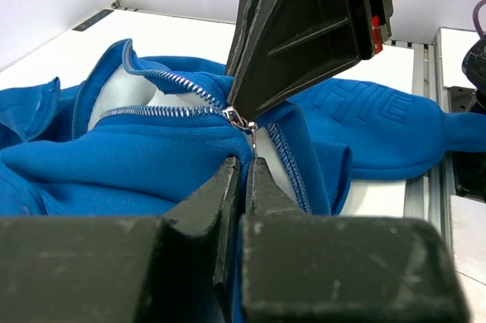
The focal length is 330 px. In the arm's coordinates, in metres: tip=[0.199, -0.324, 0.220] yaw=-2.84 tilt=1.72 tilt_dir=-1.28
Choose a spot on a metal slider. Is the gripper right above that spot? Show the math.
Metal slider: at (238, 121)
Going straight down, the gripper lands at: (247, 164)
Gap right in the image ≈ -0.003 m
Gap up in the image ≈ 0.014 m
Image right, in the arm's axes = (cos(yaw), sin(yaw)) = (cos(-2.84), sin(-2.84)) = (-0.955, -0.297)
Image up, in the arm's axes = (-sin(yaw), cos(yaw)) = (0.297, -0.955)
Move = gap right * image right + gap up * image up = -0.003 * (-0.955, -0.297) + 0.014 * (0.297, -0.955) = (0.007, -0.012) m
New position = tip + move = (0.199, -0.324) + (0.007, -0.012) = (0.206, -0.336) m
Distance to move = sqrt(0.007^2 + (-0.012)^2) = 0.014 m
Lined up (within 0.02 m)? 0.014 < 0.02, so yes
